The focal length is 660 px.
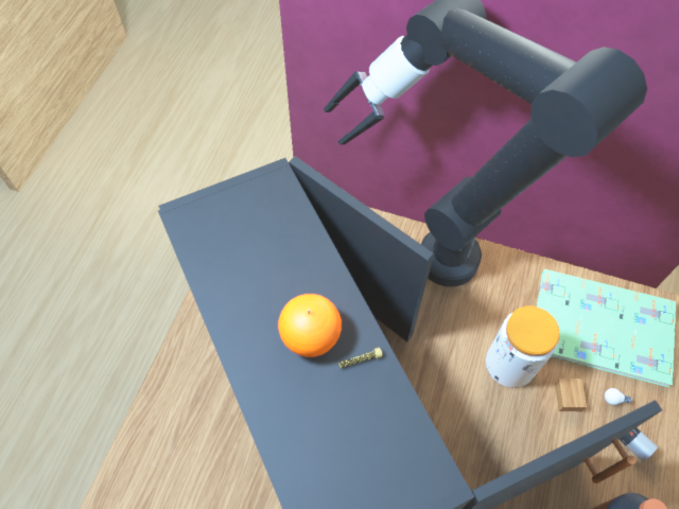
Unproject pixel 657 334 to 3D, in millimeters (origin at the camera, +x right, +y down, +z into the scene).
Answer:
(536, 135, 1116)

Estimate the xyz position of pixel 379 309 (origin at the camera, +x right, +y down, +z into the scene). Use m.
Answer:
(0.066, 0.091, 1.099)

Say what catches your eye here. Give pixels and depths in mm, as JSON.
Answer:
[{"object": "bolt", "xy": [362, 357], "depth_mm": 790}, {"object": "battery", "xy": [639, 444], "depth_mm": 1009}, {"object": "book", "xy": [611, 327], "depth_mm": 1122}, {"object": "jar", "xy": [522, 346], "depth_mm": 957}]

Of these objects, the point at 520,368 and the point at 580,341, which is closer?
the point at 520,368

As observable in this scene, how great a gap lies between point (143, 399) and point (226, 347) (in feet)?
1.12

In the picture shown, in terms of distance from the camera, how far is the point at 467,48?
0.90 meters

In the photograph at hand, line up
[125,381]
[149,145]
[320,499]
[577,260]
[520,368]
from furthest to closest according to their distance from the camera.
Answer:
[149,145], [125,381], [577,260], [520,368], [320,499]

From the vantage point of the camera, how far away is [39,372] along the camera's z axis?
1.79 metres

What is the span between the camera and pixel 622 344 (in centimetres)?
110.7

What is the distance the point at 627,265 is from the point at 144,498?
1.17 m

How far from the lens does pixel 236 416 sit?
105.8 cm

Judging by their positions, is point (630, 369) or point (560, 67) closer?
point (560, 67)

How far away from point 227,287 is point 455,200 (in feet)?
1.25

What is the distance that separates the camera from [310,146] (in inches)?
61.68

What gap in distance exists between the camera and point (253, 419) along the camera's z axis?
763 millimetres

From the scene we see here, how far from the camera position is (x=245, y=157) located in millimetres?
2151

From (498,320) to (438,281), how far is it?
0.399ft

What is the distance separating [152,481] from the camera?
1.01 meters
